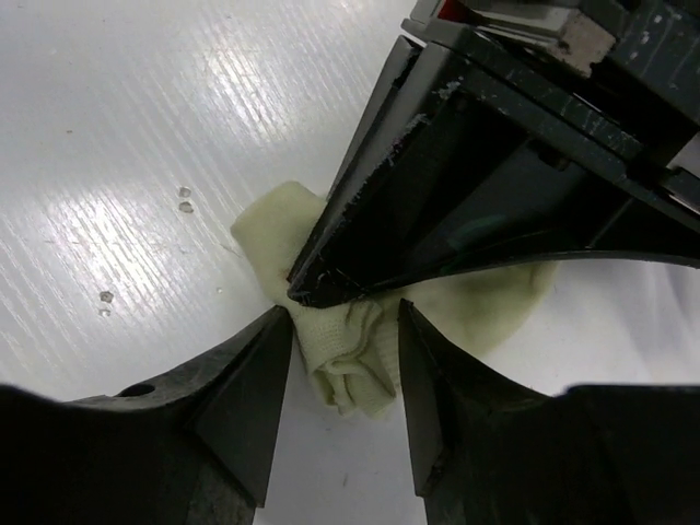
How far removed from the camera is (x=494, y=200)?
111 millimetres

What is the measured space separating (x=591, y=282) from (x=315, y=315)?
12.0 cm

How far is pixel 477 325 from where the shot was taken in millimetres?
163

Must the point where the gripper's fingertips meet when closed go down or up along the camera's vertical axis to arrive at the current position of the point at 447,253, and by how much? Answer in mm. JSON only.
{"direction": "up", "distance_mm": 21}

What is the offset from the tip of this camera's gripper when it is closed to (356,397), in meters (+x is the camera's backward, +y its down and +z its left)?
(-0.001, 0.030, -0.004)

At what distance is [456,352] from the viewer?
0.098 m

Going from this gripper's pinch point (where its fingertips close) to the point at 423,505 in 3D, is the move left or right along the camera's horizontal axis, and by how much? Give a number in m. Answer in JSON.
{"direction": "right", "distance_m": 0.018}

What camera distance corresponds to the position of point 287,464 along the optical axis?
15.1cm

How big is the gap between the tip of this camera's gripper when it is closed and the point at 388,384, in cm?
3.1

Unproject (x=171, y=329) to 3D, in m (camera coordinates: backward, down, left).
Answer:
(-0.144, 0.023, 0.063)

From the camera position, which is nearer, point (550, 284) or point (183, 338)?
point (183, 338)

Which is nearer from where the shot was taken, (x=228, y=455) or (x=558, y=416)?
(x=558, y=416)

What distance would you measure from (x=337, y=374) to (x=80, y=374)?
8.3 cm

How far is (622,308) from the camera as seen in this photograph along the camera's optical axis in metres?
0.184

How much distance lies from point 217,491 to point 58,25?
6.02 inches

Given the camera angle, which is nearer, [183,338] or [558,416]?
[558,416]

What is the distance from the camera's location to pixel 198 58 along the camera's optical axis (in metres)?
0.149

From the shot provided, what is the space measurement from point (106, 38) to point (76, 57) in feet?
0.038

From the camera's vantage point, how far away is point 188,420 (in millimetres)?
62

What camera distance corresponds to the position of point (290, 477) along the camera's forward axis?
15.2cm

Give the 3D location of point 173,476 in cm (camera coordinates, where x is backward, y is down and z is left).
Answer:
(-6.0, 3.1, 2.6)

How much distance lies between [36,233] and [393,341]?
123mm

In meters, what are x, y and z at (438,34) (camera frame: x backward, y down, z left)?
(-0.092, -0.048, -0.017)

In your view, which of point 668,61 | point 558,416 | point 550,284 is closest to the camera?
point 558,416

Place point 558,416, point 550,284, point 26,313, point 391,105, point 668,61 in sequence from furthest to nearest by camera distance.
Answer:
point 550,284
point 26,313
point 391,105
point 668,61
point 558,416

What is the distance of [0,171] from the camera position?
0.134 m

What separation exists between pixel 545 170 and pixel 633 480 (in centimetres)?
8.9
